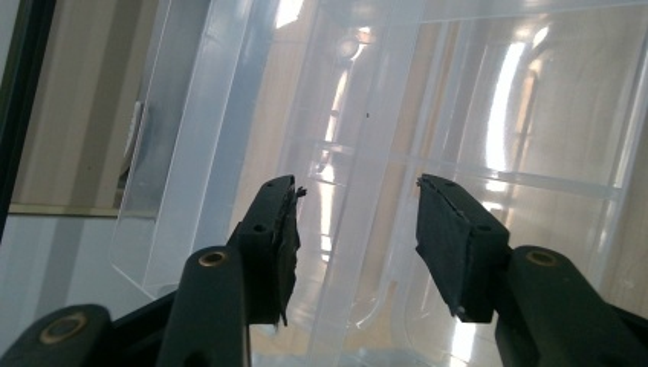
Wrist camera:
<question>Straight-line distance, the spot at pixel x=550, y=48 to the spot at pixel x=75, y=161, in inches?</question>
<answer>50.5 in</answer>
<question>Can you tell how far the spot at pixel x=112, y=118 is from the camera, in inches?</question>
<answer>44.7 in</answer>
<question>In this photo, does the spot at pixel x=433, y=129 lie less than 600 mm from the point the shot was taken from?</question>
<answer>yep</answer>
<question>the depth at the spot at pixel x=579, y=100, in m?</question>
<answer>0.241 m</answer>
